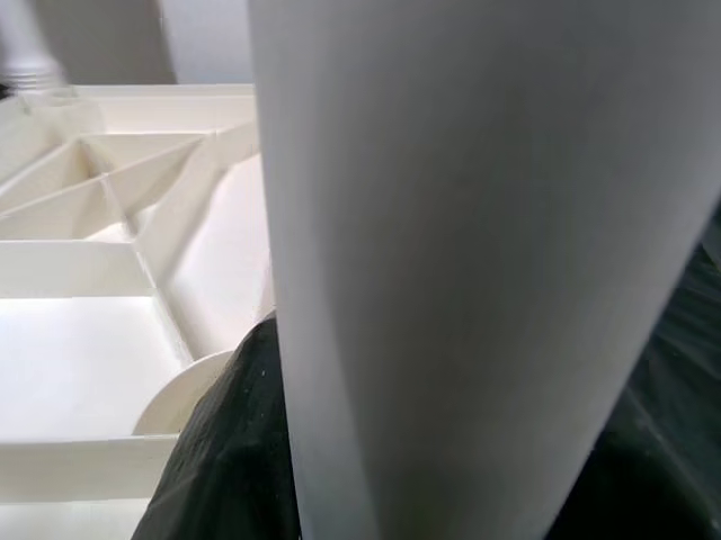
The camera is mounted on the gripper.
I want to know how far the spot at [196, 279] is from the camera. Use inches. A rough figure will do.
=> 9
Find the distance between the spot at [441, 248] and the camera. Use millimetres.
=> 47
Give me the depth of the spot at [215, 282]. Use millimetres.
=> 225
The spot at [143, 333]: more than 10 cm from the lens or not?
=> yes
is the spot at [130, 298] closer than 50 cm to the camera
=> yes
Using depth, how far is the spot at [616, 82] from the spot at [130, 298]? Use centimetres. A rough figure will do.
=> 22
